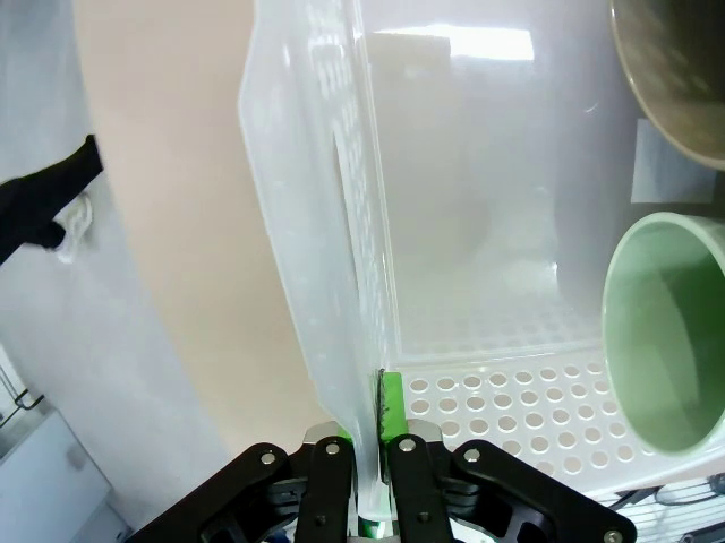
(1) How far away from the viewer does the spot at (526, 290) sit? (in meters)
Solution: 0.207 meters
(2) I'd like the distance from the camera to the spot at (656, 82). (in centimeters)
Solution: 13.6 centimeters
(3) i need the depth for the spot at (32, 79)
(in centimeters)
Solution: 125.2 centimeters
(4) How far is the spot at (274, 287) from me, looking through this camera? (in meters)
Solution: 0.242 meters
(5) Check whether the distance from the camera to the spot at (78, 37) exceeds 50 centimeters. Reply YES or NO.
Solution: NO
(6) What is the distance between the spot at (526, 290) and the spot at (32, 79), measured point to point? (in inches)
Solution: 82.4 inches
